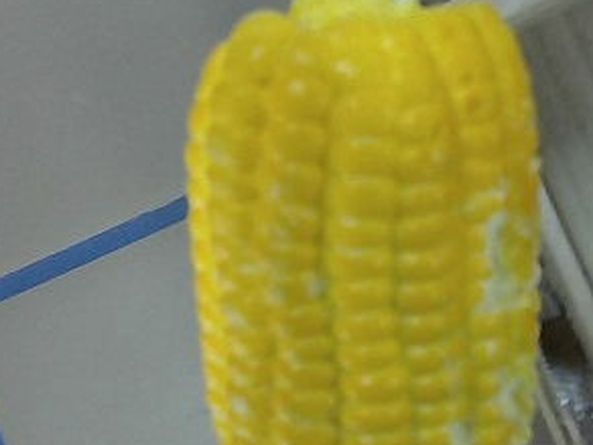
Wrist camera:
Input: What distance is the spot at (17, 257) from the camera at? I need it in millimetres. Use a full sentence.
Output: Seen from the camera, the spot at (17, 257) lies at a depth of 416 millimetres.
Input: The spot at (157, 297) — depth? I need it in millimetres. Use a full sentence.
Output: The spot at (157, 297) is at a depth of 412 millimetres.
Input: Along the viewing direction, how far away is the spot at (226, 240)? I need it in millimetres. Use a full sentence.
Output: In this image, the depth of the spot at (226, 240) is roughly 118 millimetres.
Input: From this vantage point, how far off is the spot at (374, 53)? I need it in millimetres. Use a full sentence.
Output: The camera sees the spot at (374, 53) at a depth of 114 millimetres.
Input: Give the depth of the spot at (488, 230) relative to the camera. I need it in millimetres. Use a full sentence.
Output: From the lens, the spot at (488, 230) is about 117 millimetres away.
Input: What distance is the spot at (459, 411) from the camera at? I need it in millimetres. Use a full sentence.
Output: The camera is separated from the spot at (459, 411) by 120 millimetres.
Input: Please tell me the depth of the spot at (342, 25) as seen from the camera. I need it in millimetres. Use a full sentence.
Output: The depth of the spot at (342, 25) is 118 millimetres.
Input: Using depth, how far is the spot at (342, 25) from the spot at (488, 230)? I need it in millimetres. Use a full sentence.
Output: The Euclidean distance from the spot at (342, 25) to the spot at (488, 230) measures 31 millimetres.
